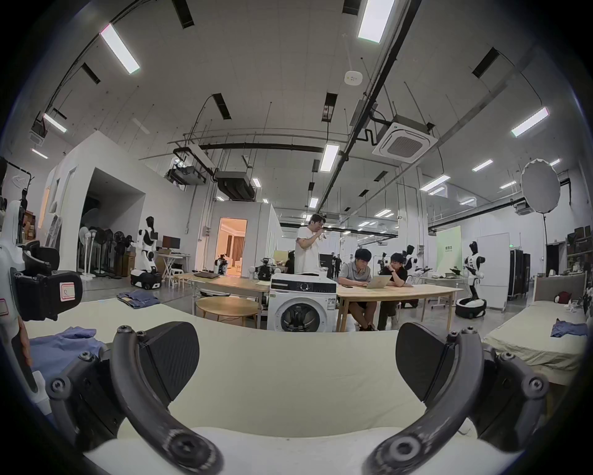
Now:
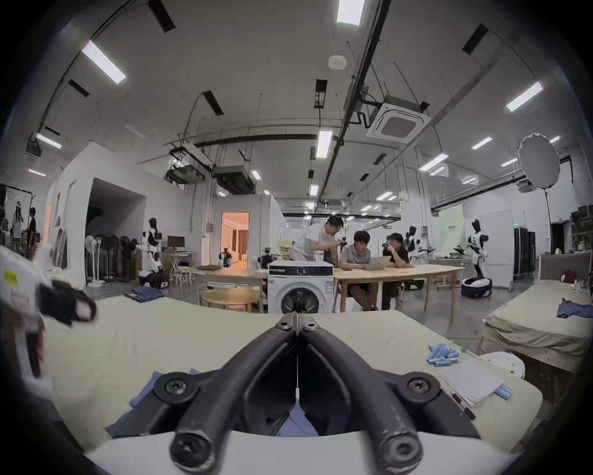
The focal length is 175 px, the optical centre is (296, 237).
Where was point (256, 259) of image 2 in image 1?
[253, 268]
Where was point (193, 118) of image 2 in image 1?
[201, 120]
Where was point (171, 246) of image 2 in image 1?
[166, 247]
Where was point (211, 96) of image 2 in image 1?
[220, 98]
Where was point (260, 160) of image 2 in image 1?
[263, 169]
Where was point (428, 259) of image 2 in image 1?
[423, 278]
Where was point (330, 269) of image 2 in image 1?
[333, 286]
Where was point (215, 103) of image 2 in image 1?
[223, 106]
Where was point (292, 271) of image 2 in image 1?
[295, 286]
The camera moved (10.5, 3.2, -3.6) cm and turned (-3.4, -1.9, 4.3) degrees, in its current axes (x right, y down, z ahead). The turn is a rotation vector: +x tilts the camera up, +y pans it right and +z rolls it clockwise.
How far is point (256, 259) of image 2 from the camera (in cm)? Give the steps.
Match in image 1: (253, 268)
Lens distortion: small
Corrected for the turn = (253, 268) rotated by (3.4, 1.9, -4.3) degrees = (261, 260)
Disparity in x = 261 - 256 = 5 px, too small to triangulate
Estimated depth: about 303.5 cm
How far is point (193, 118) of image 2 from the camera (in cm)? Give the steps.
Match in image 1: (201, 120)
Lens distortion: too large to triangulate
Estimated depth: about 456.5 cm
